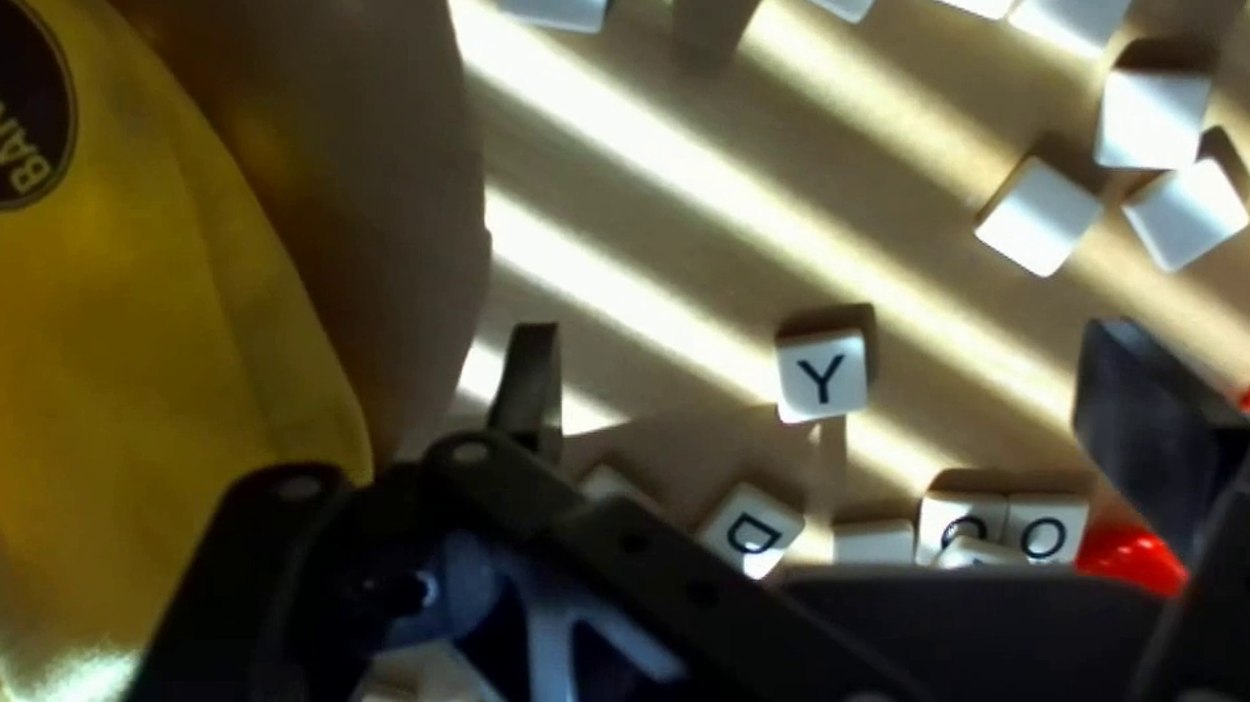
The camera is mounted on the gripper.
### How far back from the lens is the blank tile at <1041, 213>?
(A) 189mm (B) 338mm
A

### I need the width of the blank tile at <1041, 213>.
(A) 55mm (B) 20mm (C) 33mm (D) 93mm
B

